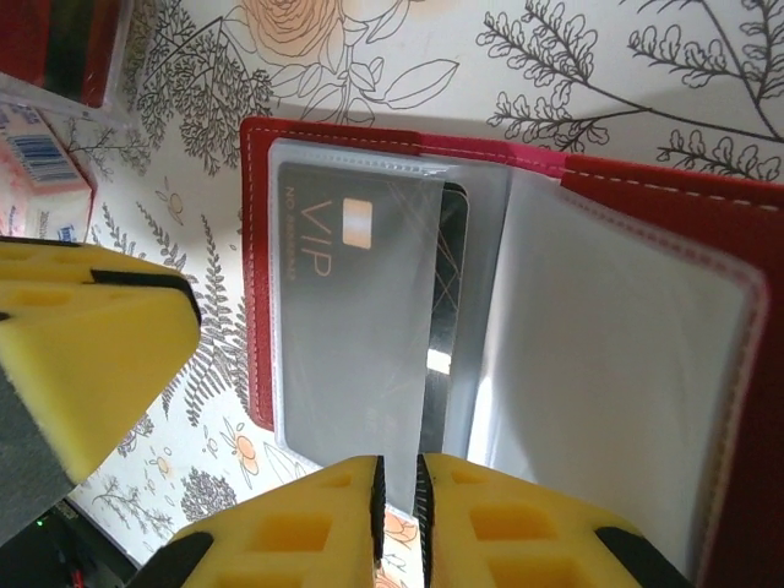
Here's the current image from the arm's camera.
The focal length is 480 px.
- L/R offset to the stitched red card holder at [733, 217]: 5.5 centimetres right.
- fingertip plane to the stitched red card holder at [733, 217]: 0.7 centimetres.
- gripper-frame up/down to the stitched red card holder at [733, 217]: 5.0 centimetres up.
